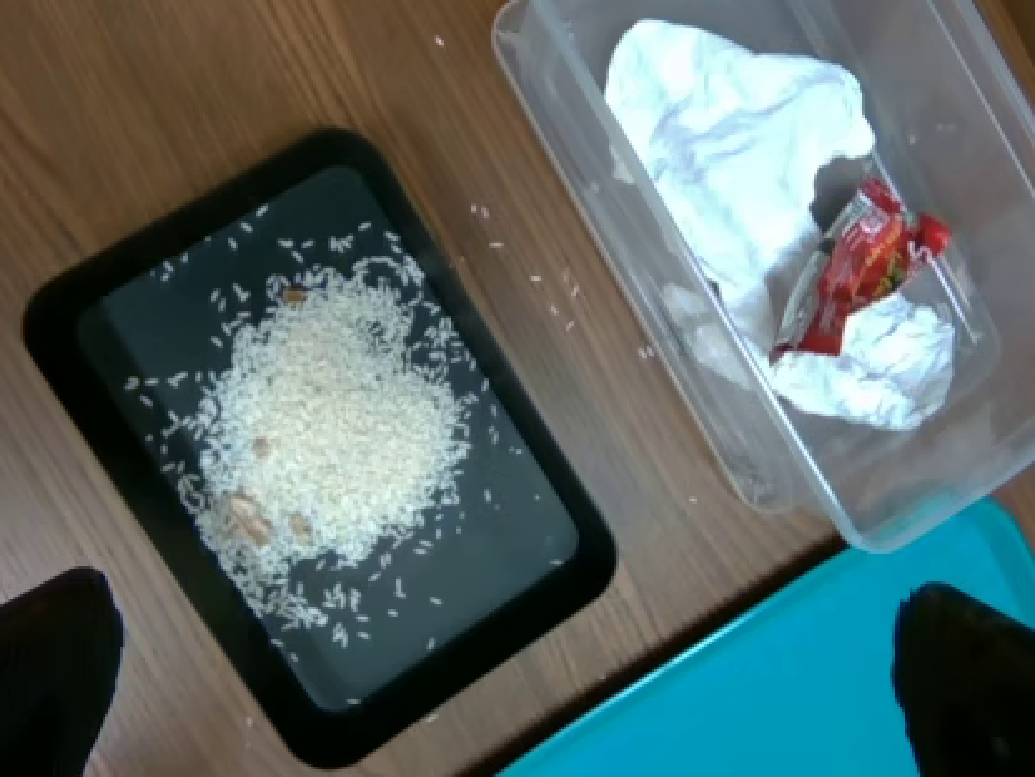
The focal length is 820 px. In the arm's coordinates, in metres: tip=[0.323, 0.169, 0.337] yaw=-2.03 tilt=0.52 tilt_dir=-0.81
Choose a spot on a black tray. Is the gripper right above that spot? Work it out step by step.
Black tray: pixel (121, 322)
Going straight down, the gripper lands at: (385, 413)
Error right in the picture ≈ -0.132 m
Error up in the picture ≈ 0.046 m
Picture right, in the arm's axes = (cos(yaw), sin(yaw)) = (cos(-2.03), sin(-2.03)) = (-0.443, -0.896)
Picture up, in the arm's axes = (-sin(yaw), cos(yaw)) = (0.896, -0.443)
Move = error right × picture right + error up × picture up = -0.132 × (-0.443, -0.896) + 0.046 × (0.896, -0.443) = (0.100, 0.098) m
Target = tip + move = (0.323, 0.169) + (0.100, 0.098) = (0.423, 0.267) m
Distance to move = √(0.100² + 0.098²) = 0.140 m
Lined up (within 0.02 m)? 0.140 ≥ 0.02, so no
